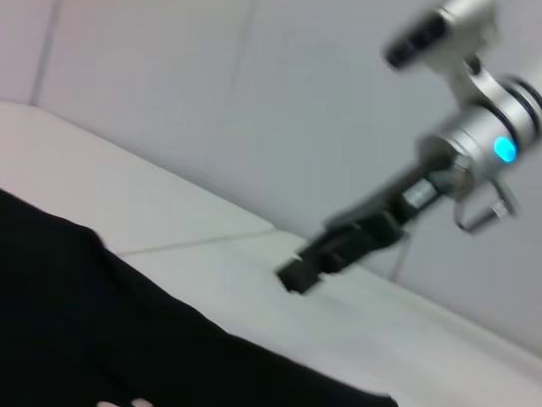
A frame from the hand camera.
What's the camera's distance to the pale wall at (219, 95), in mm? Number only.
977

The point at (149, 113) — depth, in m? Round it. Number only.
1.03

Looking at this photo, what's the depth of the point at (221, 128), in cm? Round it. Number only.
98

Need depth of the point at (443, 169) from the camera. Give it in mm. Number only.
473

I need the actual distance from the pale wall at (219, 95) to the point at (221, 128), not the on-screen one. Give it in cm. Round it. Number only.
5

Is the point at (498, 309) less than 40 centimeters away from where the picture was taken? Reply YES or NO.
NO

